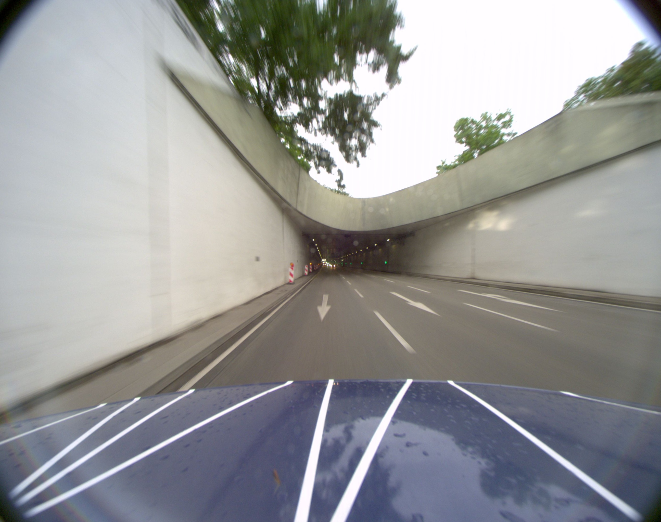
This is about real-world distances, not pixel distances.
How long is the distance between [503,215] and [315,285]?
488 inches

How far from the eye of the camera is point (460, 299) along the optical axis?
373 inches

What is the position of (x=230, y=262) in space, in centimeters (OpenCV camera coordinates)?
(-314, -3, 718)

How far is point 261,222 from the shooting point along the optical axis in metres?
10.5

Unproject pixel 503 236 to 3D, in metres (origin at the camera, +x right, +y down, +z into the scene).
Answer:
(9.90, -1.57, 13.38)

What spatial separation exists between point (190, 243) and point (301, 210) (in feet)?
38.6

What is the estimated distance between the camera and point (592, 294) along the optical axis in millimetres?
8896

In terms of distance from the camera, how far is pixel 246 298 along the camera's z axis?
8.50m

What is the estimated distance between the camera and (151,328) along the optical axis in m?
4.00

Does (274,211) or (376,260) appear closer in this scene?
(274,211)

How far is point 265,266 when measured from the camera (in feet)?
36.0

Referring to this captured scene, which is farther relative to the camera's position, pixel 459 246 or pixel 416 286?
pixel 459 246

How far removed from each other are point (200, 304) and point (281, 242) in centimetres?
952

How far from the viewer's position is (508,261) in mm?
12992

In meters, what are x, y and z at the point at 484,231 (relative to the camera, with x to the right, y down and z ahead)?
(9.85, -2.06, 14.95)

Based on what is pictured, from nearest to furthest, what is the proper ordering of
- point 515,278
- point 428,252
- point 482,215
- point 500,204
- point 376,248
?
1. point 515,278
2. point 500,204
3. point 482,215
4. point 428,252
5. point 376,248

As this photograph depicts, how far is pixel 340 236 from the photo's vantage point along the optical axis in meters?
30.0

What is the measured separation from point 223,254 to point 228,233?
2.51 ft

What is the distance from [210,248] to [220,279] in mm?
960

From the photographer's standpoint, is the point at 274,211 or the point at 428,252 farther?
the point at 428,252

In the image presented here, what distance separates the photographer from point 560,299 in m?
8.89

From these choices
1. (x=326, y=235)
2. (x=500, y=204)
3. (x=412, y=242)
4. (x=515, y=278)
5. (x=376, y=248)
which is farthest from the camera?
(x=376, y=248)

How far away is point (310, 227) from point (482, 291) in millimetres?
15820
